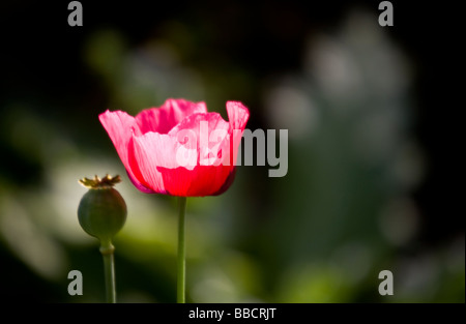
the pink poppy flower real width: 8 cm.
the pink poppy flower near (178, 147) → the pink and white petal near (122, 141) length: 4 cm.
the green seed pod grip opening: 3 cm.
